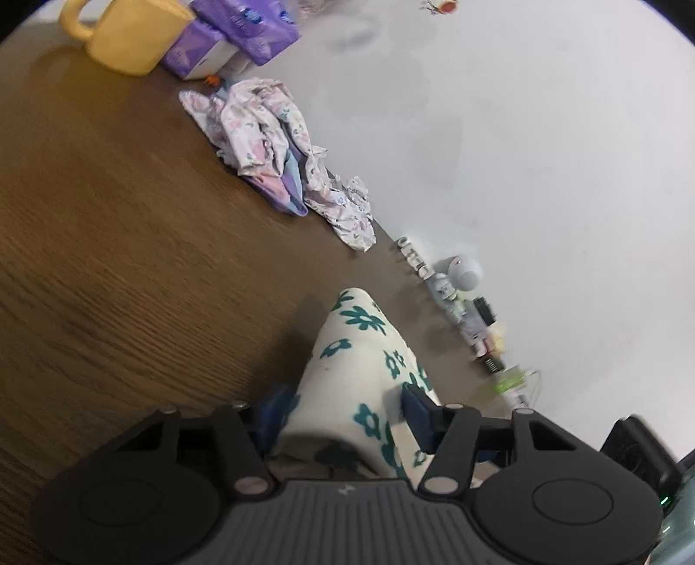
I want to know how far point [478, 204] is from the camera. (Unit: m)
roughly 0.659 m
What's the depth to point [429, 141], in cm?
roughly 56.5 cm
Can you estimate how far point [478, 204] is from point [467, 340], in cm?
roughly 36.3 cm
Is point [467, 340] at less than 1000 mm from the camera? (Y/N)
Y
